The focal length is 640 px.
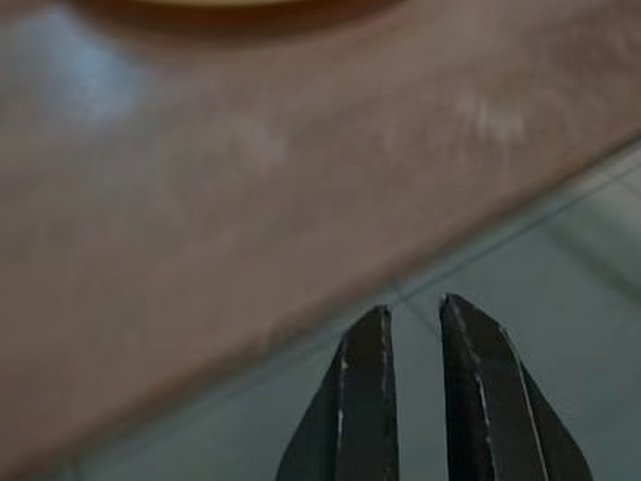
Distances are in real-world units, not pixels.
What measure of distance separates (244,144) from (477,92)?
0.102 metres

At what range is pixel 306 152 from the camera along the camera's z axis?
0.247m

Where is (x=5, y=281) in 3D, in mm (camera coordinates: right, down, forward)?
(-100, 13, 210)

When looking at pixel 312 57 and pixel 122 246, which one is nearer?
pixel 122 246

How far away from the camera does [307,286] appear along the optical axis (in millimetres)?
203

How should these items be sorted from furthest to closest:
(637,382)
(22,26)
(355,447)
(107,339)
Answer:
(637,382)
(22,26)
(107,339)
(355,447)

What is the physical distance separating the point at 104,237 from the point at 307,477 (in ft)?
0.542

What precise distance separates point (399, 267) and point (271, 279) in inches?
1.64

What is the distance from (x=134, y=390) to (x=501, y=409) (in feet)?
0.427

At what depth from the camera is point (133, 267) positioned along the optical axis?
8.31 inches

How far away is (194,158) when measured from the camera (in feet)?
0.809

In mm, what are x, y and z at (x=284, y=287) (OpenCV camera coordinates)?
(-11, 15, 203)

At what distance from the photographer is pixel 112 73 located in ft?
0.943

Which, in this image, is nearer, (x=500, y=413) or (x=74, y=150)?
(x=500, y=413)

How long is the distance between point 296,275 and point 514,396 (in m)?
0.131

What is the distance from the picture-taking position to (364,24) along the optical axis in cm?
30.7

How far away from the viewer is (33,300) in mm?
204

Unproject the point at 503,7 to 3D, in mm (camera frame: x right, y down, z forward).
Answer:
(92, -117, 316)

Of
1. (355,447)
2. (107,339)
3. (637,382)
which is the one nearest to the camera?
(355,447)

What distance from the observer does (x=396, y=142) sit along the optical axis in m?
0.250

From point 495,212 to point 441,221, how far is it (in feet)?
0.067

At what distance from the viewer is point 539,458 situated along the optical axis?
7.3 centimetres

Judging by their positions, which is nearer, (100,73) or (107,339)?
(107,339)
